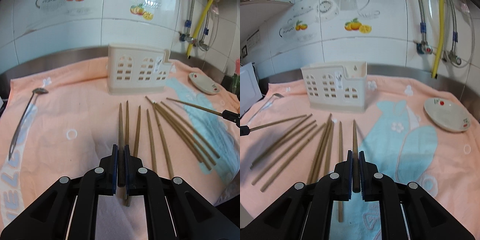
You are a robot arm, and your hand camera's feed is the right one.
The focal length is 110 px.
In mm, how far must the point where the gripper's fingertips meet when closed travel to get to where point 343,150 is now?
110

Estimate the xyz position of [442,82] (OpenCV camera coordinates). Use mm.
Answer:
(341, -157, 357)

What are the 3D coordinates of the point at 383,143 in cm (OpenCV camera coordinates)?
(5.1, 5.1, 24.6)

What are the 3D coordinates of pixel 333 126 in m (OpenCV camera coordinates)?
(-0.069, 0.017, 0.287)

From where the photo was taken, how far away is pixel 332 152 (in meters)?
0.228

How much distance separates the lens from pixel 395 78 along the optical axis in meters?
0.392

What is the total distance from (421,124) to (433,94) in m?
0.171

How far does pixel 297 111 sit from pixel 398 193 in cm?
38.6

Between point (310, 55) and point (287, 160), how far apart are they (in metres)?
0.429

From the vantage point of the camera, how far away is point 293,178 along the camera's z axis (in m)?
0.170

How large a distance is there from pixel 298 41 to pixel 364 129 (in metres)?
0.475

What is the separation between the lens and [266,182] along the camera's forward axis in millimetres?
150

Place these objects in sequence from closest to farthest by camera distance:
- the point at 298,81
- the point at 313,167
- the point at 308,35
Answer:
the point at 313,167 → the point at 308,35 → the point at 298,81

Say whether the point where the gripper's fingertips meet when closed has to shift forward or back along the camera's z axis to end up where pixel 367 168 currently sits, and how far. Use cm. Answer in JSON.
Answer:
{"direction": "back", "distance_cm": 4.3}

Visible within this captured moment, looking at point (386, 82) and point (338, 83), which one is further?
point (386, 82)

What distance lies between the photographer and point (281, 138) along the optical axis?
0.826ft

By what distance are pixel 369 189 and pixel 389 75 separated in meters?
0.407

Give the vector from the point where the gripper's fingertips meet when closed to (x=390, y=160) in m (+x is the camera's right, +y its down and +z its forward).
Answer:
(0.065, 0.036, 0.080)

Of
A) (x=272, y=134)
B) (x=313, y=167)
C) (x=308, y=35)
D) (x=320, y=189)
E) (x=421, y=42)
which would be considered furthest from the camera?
(x=308, y=35)

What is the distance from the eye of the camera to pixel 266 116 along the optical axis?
332 mm

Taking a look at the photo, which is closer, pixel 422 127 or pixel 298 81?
pixel 422 127

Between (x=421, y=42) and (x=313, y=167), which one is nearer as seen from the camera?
(x=313, y=167)

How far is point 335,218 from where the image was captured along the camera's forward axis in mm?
121

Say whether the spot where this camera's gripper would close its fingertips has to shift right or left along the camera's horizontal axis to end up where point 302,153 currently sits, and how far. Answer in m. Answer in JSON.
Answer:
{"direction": "left", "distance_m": 0.120}

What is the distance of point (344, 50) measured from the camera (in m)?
0.384

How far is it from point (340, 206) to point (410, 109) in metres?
0.341

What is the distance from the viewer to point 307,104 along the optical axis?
0.388m
